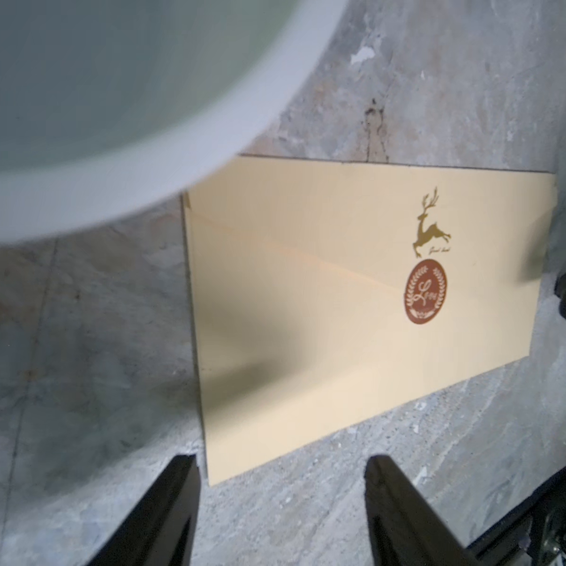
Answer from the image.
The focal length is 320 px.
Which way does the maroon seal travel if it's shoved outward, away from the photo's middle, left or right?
Right.
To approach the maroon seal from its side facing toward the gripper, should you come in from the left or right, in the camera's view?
Left.
